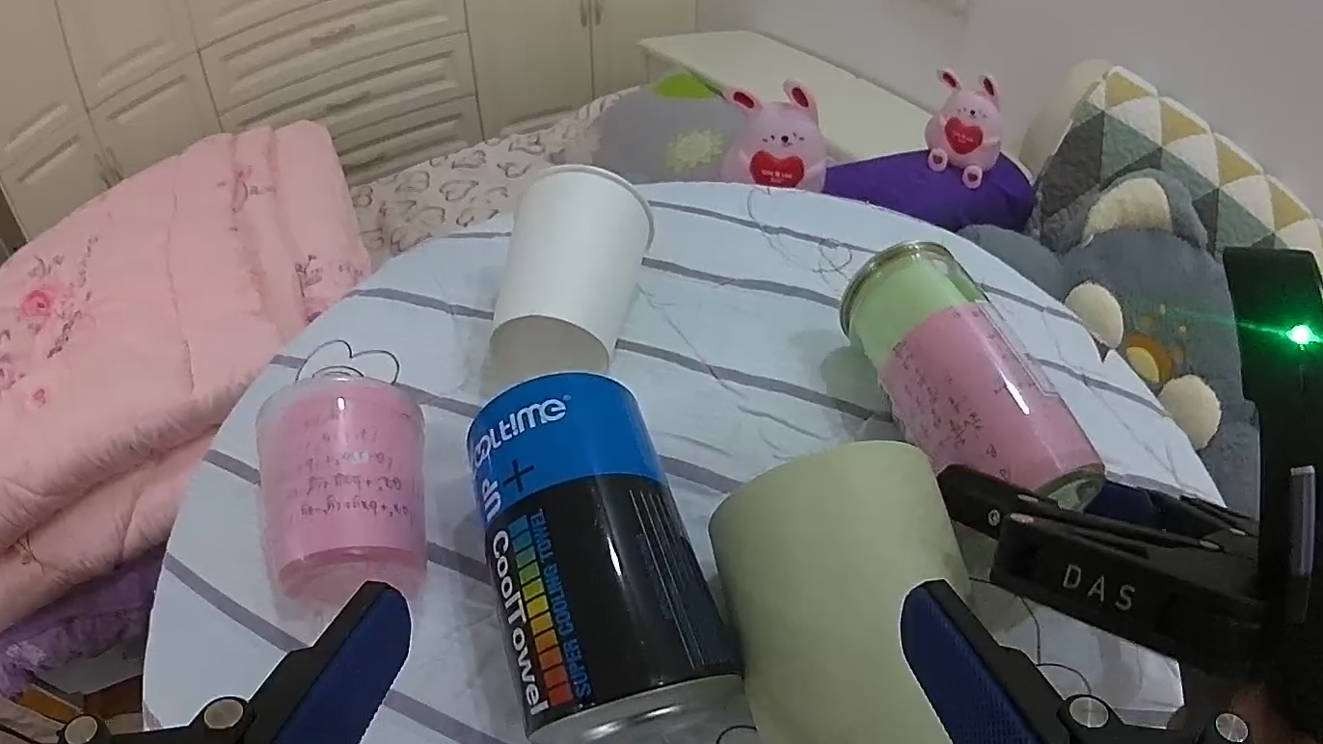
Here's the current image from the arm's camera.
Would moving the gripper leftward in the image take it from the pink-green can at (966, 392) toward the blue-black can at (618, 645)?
yes
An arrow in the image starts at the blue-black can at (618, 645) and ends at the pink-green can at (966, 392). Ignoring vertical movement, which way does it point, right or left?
right
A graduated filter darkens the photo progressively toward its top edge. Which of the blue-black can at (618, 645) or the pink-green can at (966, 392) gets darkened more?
the pink-green can
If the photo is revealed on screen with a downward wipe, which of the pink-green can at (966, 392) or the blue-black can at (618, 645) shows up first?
the pink-green can
